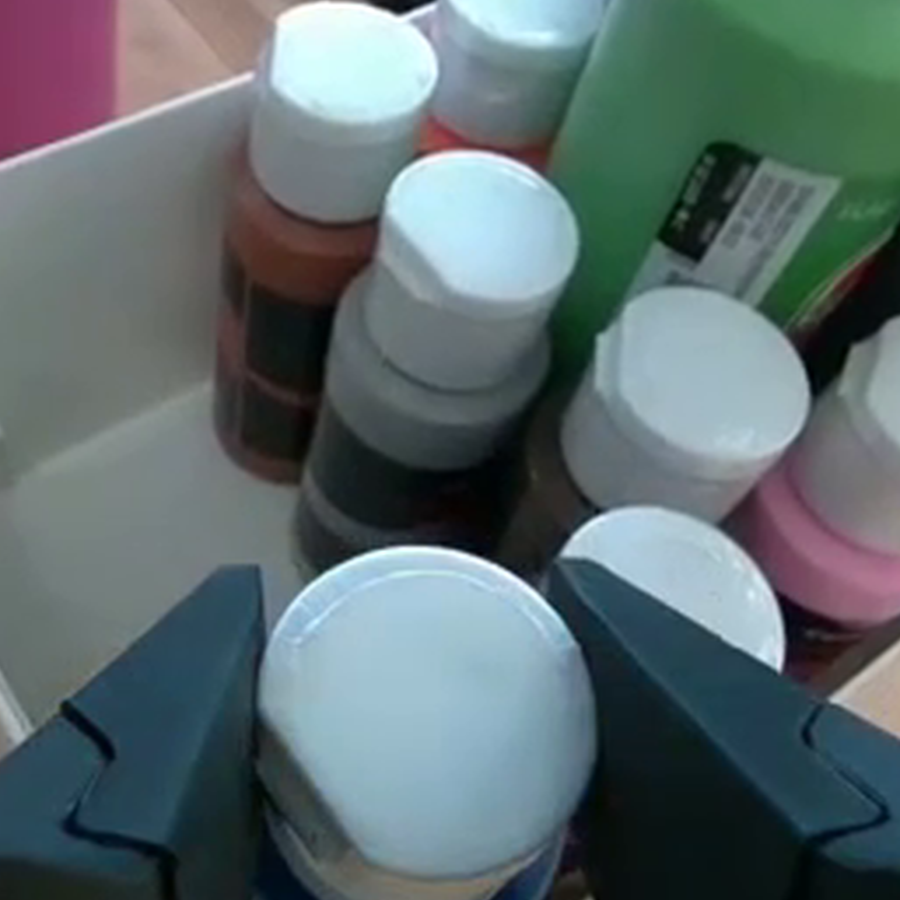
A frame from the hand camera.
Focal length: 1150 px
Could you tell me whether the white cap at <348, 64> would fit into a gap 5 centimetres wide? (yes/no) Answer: yes
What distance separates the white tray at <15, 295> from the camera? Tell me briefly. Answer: I'd estimate 19.8 centimetres.
